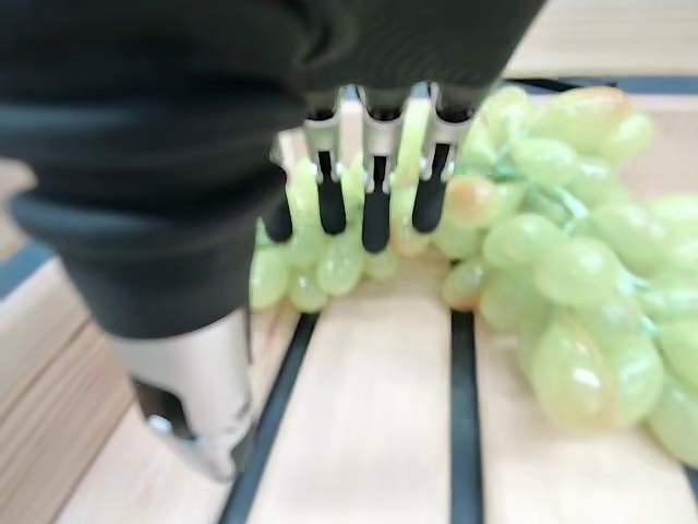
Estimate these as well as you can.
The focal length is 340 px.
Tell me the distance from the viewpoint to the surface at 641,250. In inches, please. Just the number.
5.0
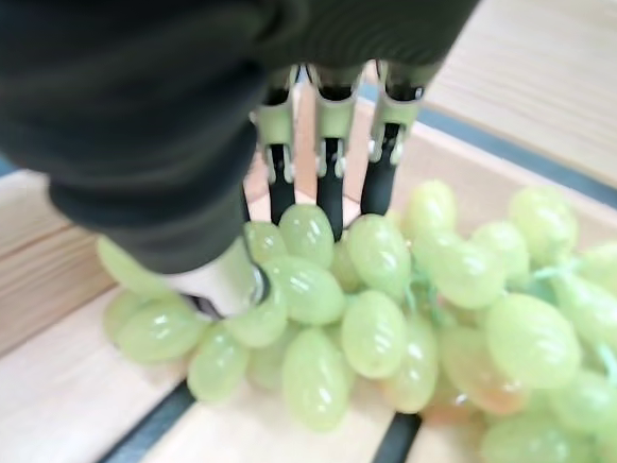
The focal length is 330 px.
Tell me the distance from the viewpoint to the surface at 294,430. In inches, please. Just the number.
5.2
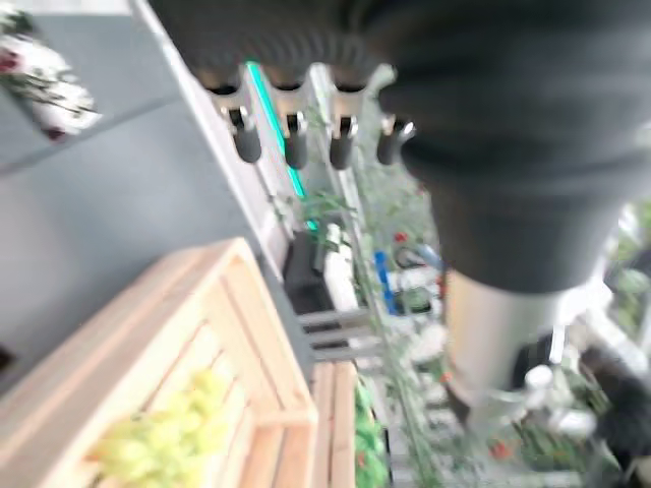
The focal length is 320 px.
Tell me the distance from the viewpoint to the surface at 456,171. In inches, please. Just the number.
2.7
